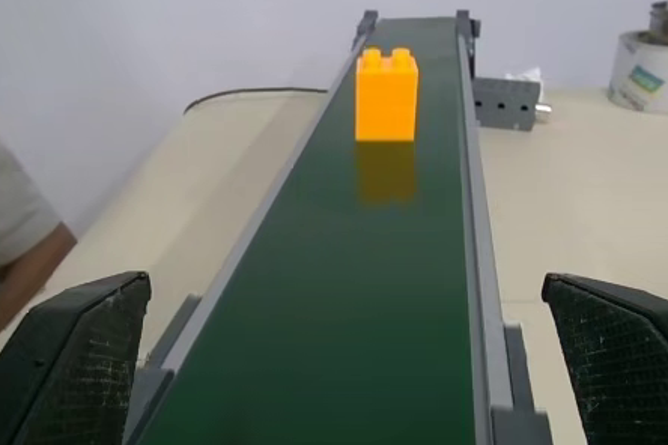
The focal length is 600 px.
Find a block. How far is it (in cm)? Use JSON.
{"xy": [385, 112], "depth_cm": 28.8}
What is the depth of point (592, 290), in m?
0.09
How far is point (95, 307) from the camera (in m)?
0.08
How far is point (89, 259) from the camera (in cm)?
38.6
